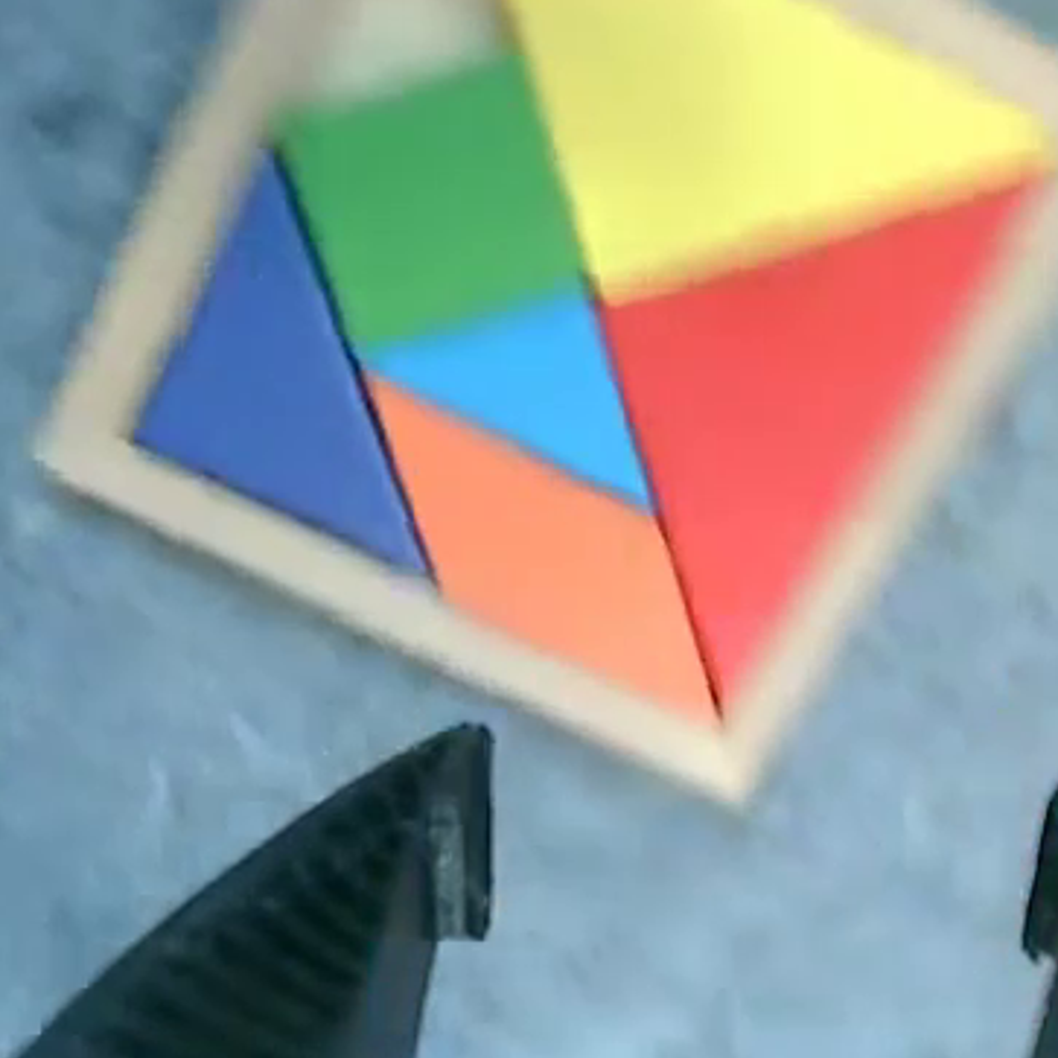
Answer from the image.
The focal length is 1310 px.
Input: What is the true 3D distance from the dark blue triangle at (269, 374) to the yellow triangle at (733, 85)?
Output: 7.7 cm
Input: How far from the camera would you say the square wooden tray is?
Output: 19.6 cm
Input: Let me check the distance from the square wooden tray at (890, 523) to the light blue triangle at (511, 374).
Output: 6.0 cm
Input: Let's figure out how wide the green square is.
Output: 3.5 cm
Input: Between the red triangle at (788, 406) and the green square at (424, 202), what's the distance?
Output: 5.9 cm
